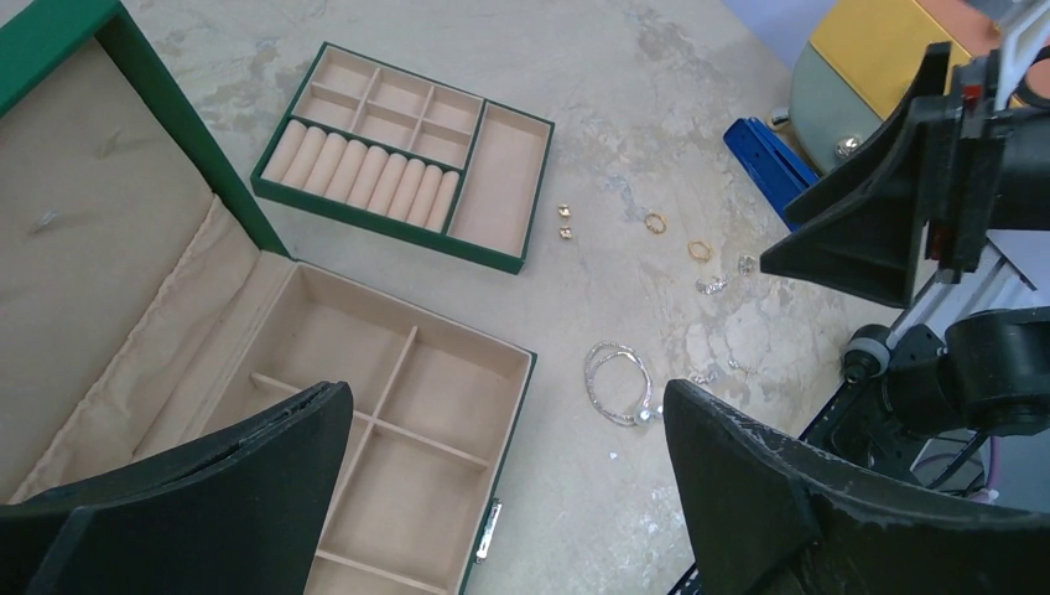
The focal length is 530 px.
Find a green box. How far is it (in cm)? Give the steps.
Pixel: (369, 102)
Endpoints: (284, 116), (538, 198)
Apparent size = √((538 - 284)² + (198 - 116)²) = 267 px
Physical size ≈ 21.8 cm
Distance from the camera = focal length · physical size / apparent size = 530 · 21.8 / 267 = 43.3 cm
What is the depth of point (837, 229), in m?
0.276
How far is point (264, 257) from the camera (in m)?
0.333
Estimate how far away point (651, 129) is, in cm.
56.2
